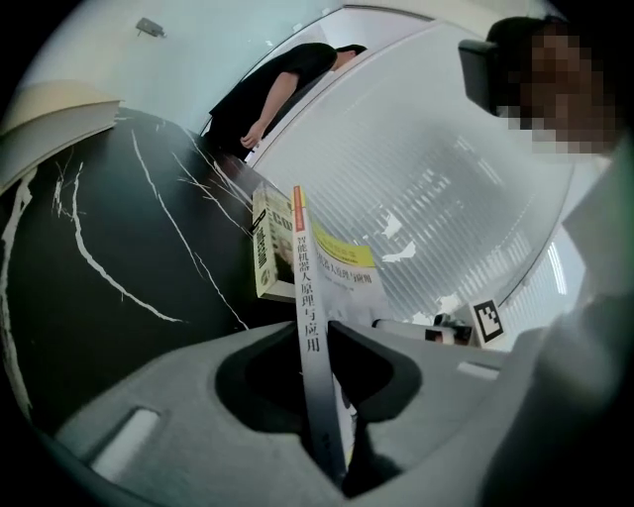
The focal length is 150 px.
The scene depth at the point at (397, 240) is 46 cm.
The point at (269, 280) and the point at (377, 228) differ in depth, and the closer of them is the point at (269, 280).
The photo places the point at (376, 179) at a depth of 46 cm.
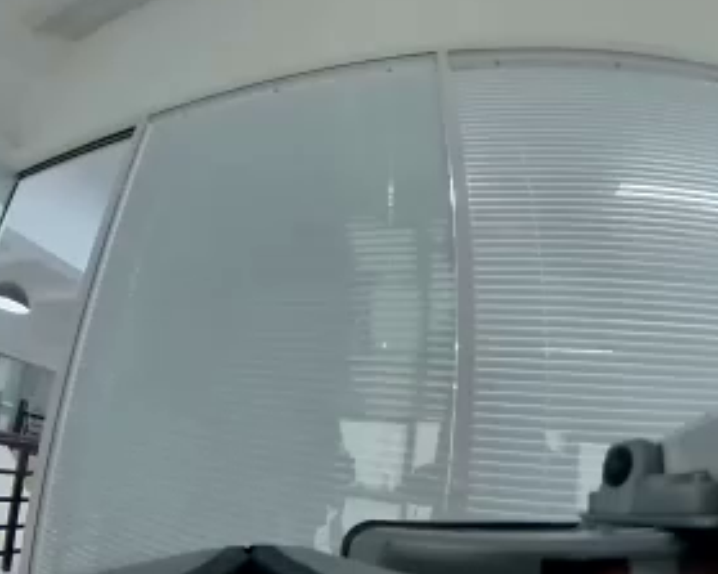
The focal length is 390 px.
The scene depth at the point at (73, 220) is 191 cm.
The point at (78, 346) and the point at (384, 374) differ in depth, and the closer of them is the point at (384, 374).
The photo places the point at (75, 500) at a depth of 77 cm.
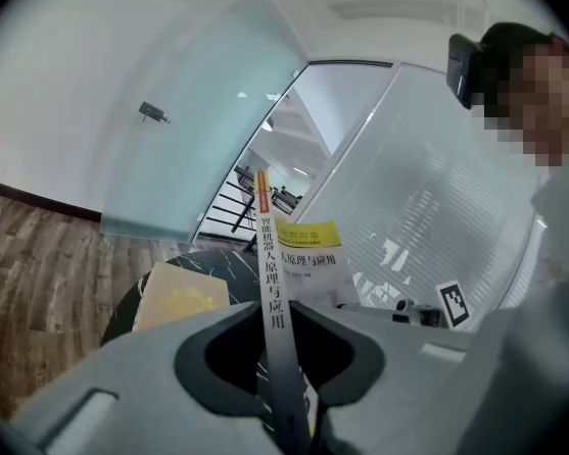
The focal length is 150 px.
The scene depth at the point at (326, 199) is 84 cm.
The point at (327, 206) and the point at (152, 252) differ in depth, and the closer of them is the point at (327, 206).
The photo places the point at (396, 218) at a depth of 65 cm.
